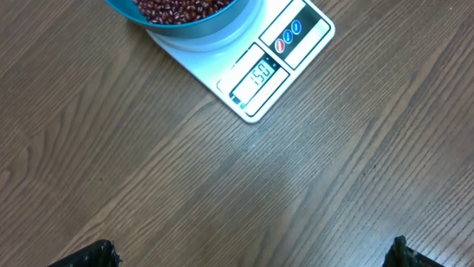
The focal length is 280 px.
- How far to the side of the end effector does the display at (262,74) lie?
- Measured left/right from the fingertips, the display at (262,74) sits 0.9 cm to the right.
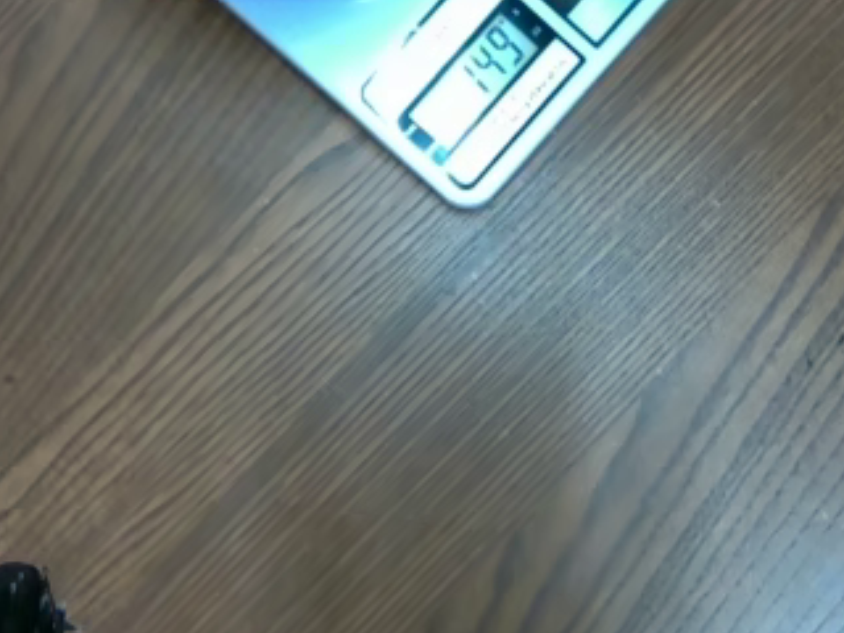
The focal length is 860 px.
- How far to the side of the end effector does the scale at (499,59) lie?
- Measured left/right from the fingertips, the scale at (499,59) sits 0.9 cm to the right.
